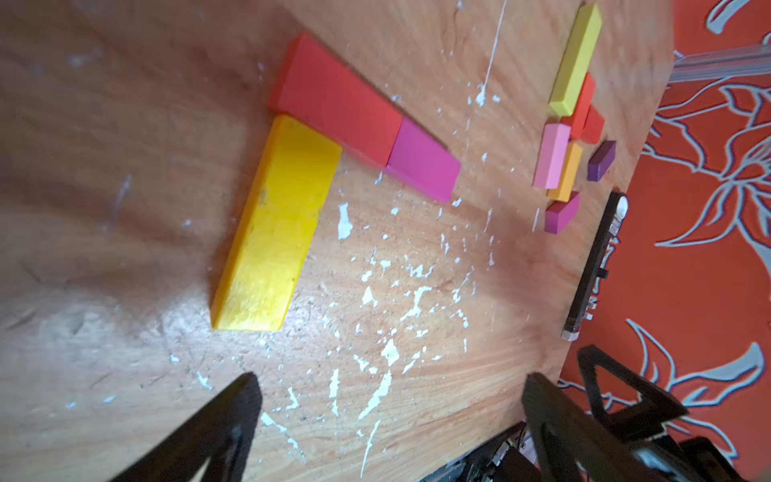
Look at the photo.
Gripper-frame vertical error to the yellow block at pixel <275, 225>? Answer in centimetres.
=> For the arm to point straight at the yellow block at pixel <275, 225>, its up/down shift in the tool frame is 3.7 centimetres up.
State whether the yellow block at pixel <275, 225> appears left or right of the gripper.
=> Left, that's it.
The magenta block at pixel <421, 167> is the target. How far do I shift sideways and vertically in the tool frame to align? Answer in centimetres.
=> Move the gripper 1.9 centimetres to the right and 4.8 centimetres up.
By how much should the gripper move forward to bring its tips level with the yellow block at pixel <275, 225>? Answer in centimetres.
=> Looks like 4.5 centimetres.
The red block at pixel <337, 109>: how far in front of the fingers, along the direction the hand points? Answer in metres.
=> 0.071 metres or so.
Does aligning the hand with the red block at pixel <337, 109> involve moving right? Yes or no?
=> No.
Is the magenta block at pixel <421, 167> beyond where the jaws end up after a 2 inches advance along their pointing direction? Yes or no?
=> Yes.
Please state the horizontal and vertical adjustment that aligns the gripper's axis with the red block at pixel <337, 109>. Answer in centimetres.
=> To center the red block at pixel <337, 109> on the tool axis, the gripper moves 2.3 centimetres to the left and 8.0 centimetres up.
